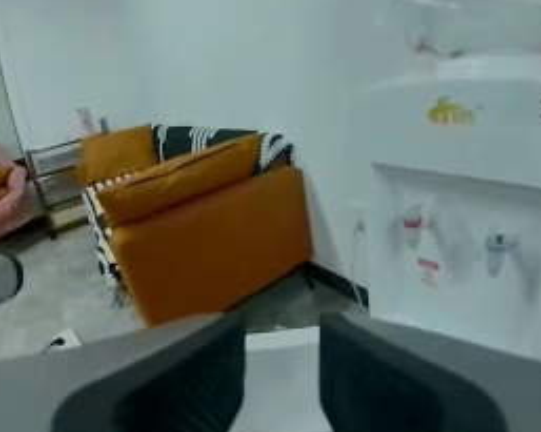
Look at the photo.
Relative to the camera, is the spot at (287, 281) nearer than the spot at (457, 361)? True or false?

false

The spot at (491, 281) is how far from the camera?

36.5 centimetres

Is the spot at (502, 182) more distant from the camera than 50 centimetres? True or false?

false

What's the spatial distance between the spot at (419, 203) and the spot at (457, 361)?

37.1 centimetres

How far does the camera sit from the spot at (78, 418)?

4.6 centimetres

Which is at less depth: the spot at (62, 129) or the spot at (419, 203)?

the spot at (419, 203)

